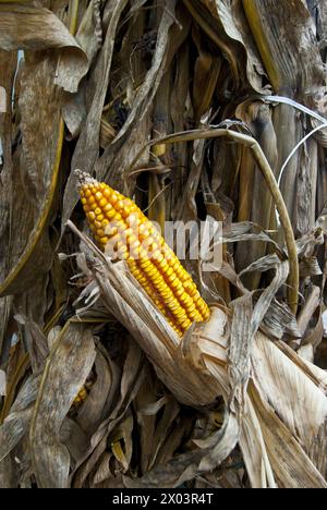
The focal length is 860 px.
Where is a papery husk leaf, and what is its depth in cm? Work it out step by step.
Pixel: (58, 403)
Edge pixels: (40, 486), (75, 325)
Size in the image = sqrt((75 - 40)^2 + (486 - 325)^2) = 165 px
Real size ≈ 14.9 cm
Distance = focal length * real size / size in the image = 860 * 14.9 / 165 = 77.7 cm
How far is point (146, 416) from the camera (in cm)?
82.3
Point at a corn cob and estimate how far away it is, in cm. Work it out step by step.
Pixel: (142, 253)
Edge pixels: (76, 170), (198, 320)
Size in the image = sqrt((198 - 76)^2 + (320 - 170)^2) = 193 px
Real size ≈ 17.0 cm
Distance = focal length * real size / size in the image = 860 * 17.0 / 193 = 75.8 cm
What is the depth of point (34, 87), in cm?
84.5
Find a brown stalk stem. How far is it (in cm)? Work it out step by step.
Pixel: (270, 186)
Edge pixels: (201, 130), (297, 308)
Size in the image = sqrt((297 - 201)^2 + (308 - 130)^2) = 202 px
Real size ≈ 18.7 cm
Distance = focal length * real size / size in the image = 860 * 18.7 / 202 = 79.6 cm
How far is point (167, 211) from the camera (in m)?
0.864
